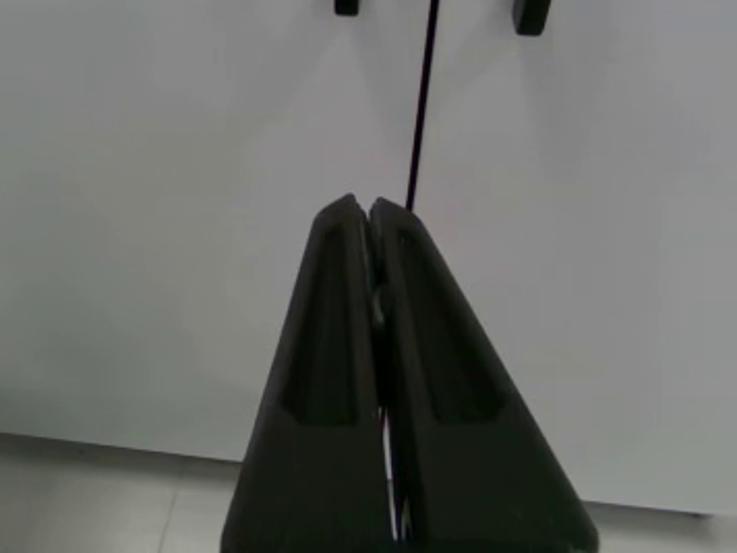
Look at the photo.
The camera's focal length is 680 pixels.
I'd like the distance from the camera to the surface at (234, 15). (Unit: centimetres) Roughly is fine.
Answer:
31 cm
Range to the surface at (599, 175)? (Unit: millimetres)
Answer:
382 mm
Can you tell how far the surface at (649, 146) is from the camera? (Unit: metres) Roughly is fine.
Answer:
0.37 m
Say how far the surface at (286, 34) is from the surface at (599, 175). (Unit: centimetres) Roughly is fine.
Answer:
19 cm
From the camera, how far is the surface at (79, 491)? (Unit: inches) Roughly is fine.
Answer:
28 in
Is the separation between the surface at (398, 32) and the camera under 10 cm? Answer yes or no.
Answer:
no
